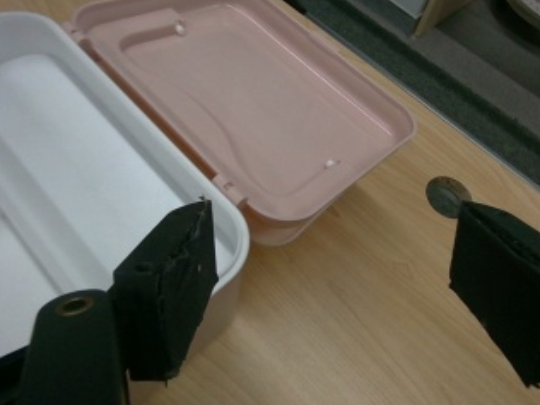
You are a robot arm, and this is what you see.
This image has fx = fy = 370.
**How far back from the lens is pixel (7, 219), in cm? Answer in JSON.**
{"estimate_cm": 20.1}

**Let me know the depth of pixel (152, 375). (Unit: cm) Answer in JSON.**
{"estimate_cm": 7.1}

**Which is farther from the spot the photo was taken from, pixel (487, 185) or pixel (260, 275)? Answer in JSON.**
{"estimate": "pixel (487, 185)"}

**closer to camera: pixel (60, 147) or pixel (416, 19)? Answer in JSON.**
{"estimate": "pixel (60, 147)"}

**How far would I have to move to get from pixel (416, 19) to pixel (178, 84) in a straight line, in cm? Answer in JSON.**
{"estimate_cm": 144.2}

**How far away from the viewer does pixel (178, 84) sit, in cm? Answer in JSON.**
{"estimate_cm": 26.8}

